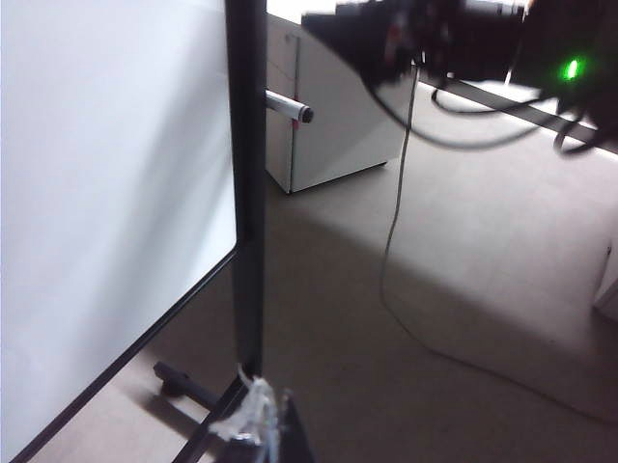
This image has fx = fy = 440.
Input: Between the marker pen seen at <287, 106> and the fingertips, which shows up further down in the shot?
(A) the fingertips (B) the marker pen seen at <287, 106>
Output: (A)
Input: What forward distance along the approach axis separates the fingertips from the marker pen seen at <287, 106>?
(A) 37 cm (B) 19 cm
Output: (A)
